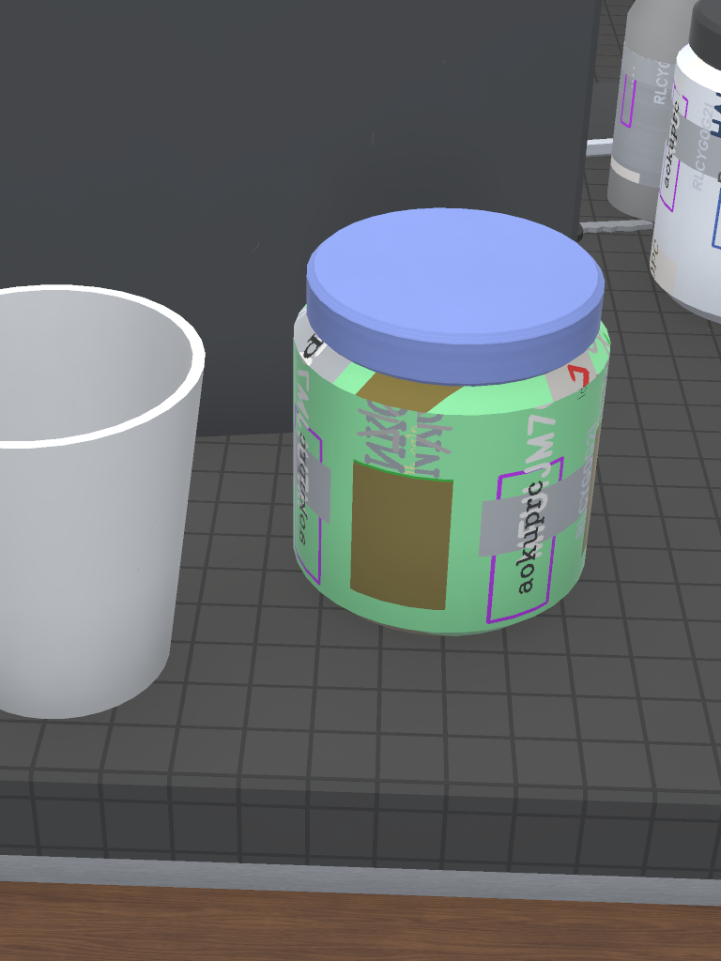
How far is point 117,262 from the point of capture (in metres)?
0.500

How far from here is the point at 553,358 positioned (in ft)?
1.351

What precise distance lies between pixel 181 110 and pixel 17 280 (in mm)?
73

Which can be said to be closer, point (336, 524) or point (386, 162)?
point (336, 524)

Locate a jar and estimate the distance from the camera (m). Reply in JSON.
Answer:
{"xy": [447, 419], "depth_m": 0.409}

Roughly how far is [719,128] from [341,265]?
0.202m

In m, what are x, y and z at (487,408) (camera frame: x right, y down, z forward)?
(0.032, -0.018, 0.409)

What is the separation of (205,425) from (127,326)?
0.366 ft

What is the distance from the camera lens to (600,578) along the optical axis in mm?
478

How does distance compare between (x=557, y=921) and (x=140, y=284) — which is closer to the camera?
(x=140, y=284)

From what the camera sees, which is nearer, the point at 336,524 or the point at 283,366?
the point at 336,524

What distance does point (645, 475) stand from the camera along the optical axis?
0.525 meters

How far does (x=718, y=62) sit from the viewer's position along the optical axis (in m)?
0.567

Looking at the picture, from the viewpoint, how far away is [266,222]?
1.637 ft

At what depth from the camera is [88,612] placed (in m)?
0.400

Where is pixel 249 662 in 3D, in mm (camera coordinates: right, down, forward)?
(-30, 49, 443)

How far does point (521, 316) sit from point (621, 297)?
229 mm

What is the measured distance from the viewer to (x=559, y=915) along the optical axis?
149.9 centimetres
